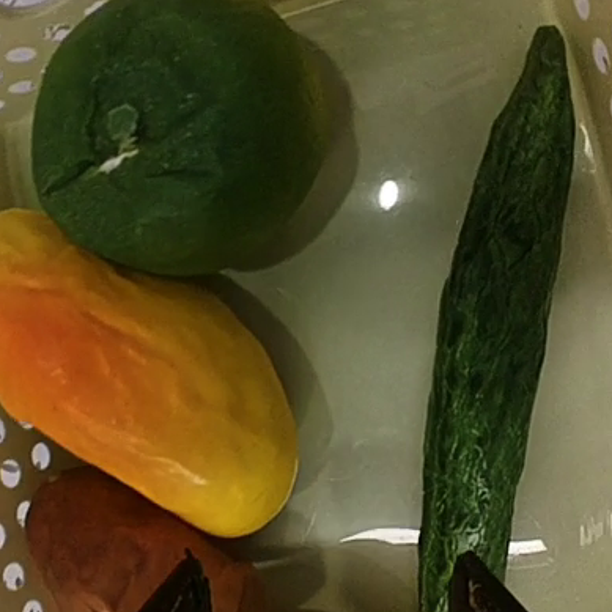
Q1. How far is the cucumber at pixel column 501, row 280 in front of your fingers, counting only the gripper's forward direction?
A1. About 4.7 centimeters.

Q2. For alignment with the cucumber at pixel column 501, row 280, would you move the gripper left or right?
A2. Looks like right.

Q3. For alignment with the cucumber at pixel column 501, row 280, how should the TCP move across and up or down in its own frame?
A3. Go 4.0 centimeters right and 4.2 centimeters up.

